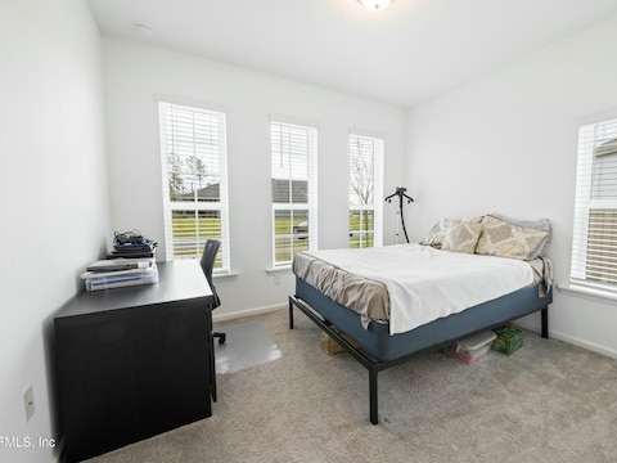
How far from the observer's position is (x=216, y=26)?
2.61 metres

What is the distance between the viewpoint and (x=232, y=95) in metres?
3.30

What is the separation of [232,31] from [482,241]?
10.3 ft

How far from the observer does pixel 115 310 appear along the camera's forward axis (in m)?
1.59

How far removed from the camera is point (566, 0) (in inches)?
74.6

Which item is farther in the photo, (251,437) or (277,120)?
(277,120)

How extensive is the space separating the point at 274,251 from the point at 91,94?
2164 millimetres

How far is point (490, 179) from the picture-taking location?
3.03 metres

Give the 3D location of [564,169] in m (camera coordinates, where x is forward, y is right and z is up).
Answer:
(2.36, 2.42, 0.59)

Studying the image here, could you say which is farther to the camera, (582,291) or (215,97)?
(215,97)

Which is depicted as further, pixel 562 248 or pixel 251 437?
pixel 562 248

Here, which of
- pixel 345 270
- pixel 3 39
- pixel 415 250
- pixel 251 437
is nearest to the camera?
pixel 3 39

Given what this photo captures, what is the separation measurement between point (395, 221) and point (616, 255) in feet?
8.67

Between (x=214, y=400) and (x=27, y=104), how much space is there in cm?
183

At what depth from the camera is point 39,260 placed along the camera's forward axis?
148 centimetres

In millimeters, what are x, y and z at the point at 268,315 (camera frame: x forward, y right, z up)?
(3404, -429, -977)

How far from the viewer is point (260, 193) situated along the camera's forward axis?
11.5 feet

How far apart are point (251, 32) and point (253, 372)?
288cm

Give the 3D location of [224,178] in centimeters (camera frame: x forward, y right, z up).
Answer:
(335, -90, 60)

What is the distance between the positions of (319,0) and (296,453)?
117 inches

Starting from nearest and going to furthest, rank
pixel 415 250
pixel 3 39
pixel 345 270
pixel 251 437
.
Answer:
pixel 3 39, pixel 251 437, pixel 345 270, pixel 415 250

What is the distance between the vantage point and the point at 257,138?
3428 mm

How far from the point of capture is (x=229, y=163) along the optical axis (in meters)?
3.34
